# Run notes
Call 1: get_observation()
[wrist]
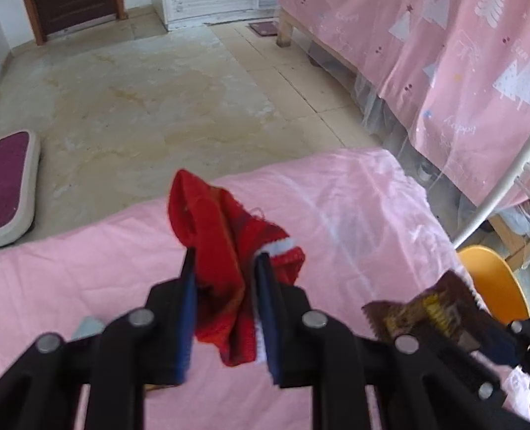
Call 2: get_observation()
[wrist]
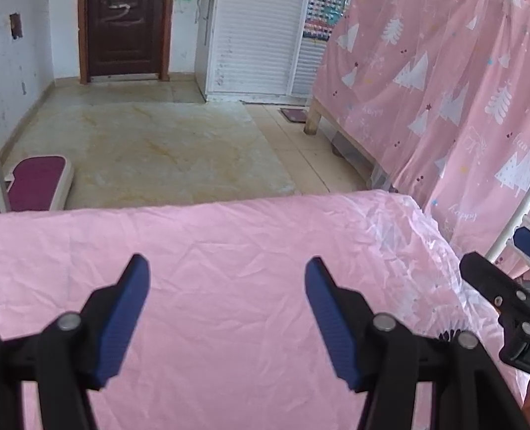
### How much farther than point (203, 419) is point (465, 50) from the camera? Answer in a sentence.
The difference in camera distance, point (465, 50) minus point (203, 419), is 34.6 in.

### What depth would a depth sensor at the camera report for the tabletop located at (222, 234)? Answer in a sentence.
The camera is separated from the tabletop located at (222, 234) by 12.2 in.

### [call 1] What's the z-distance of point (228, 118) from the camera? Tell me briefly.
The distance between the lens and point (228, 118) is 56.7 in.

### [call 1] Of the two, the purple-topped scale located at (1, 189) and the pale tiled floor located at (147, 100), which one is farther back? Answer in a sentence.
Of the purple-topped scale located at (1, 189) and the pale tiled floor located at (147, 100), the one sitting further away is the pale tiled floor.

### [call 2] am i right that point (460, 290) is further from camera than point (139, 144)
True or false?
false

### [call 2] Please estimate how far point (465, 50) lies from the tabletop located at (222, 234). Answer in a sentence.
A string stretched from point (465, 50) to the tabletop located at (222, 234) would measure 57.9 in.

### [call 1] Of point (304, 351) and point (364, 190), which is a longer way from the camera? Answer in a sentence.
Ranking point (304, 351) and point (364, 190) by depth, the farther comes out as point (364, 190).

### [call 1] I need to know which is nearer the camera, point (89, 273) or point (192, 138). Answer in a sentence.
Looking at point (89, 273) and point (192, 138), the camera sits closer to point (89, 273).

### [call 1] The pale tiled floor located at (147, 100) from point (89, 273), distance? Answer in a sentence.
Going straight from the pale tiled floor located at (147, 100) to point (89, 273) covers 59.4 in.

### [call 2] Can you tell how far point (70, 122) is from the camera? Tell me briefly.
Point (70, 122) sits 71.1 in from the camera.

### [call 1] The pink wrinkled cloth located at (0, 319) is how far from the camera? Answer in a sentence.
Measured from the camera, the pink wrinkled cloth located at (0, 319) is 6.9 in away.

